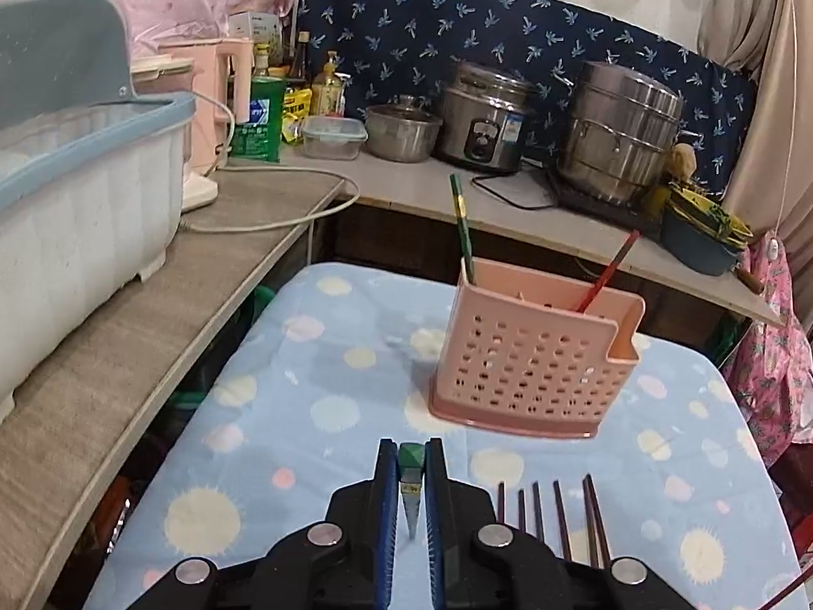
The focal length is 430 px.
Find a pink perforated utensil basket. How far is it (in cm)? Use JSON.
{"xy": [532, 357], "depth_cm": 36.3}
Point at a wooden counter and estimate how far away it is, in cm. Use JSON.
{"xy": [128, 333], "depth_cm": 33.8}
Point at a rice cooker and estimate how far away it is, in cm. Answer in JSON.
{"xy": [483, 118], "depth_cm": 91.1}
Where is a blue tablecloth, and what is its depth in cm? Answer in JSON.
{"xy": [325, 417], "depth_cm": 39.1}
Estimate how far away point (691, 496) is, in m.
0.37
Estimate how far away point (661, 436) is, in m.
0.44
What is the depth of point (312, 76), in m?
1.02
